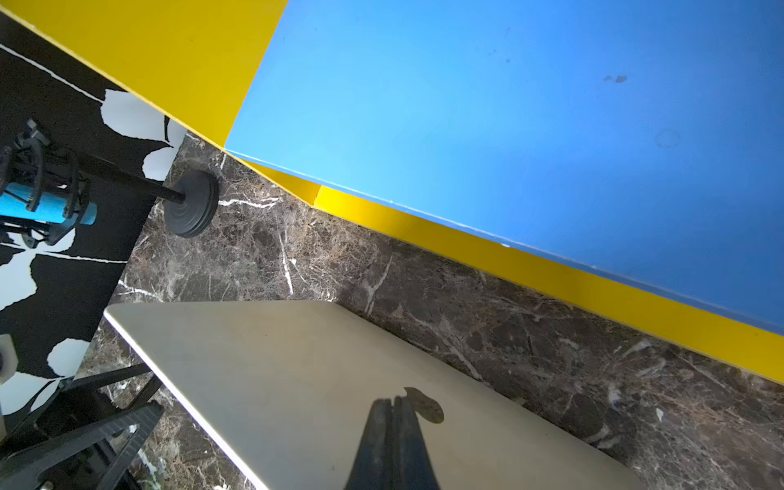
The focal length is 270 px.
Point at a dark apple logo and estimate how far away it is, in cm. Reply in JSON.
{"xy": [428, 409], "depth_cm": 14.6}
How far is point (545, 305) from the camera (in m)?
0.26
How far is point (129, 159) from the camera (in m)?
0.48
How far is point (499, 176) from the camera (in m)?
0.16
